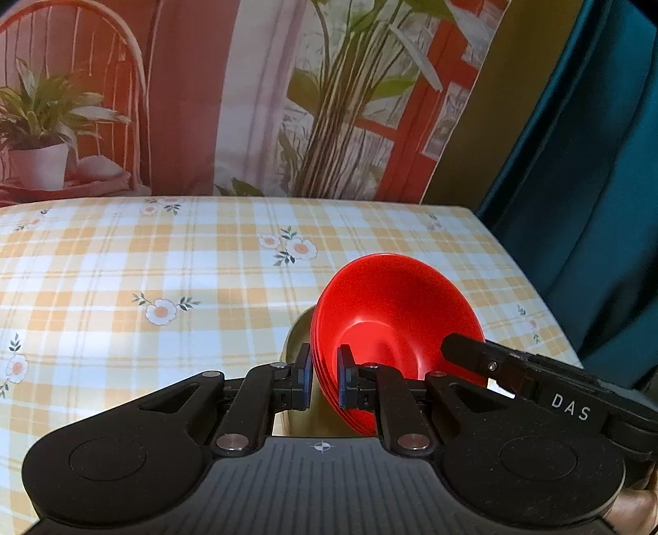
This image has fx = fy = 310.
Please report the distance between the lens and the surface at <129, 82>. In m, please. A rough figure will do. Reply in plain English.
The z-distance from the camera to the surface at <129, 82> is 0.30 m.
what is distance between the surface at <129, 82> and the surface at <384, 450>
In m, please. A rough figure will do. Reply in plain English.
Taking depth into account, the surface at <129, 82> and the surface at <384, 450> are 0.48 m apart.
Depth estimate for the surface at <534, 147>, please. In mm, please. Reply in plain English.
Along the camera's viewing axis, the surface at <534, 147> is 515 mm out.
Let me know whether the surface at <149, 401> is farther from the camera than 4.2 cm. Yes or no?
Yes
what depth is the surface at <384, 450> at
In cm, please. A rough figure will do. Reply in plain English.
The surface at <384, 450> sits 6 cm from the camera.
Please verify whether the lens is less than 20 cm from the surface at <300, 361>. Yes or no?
Yes
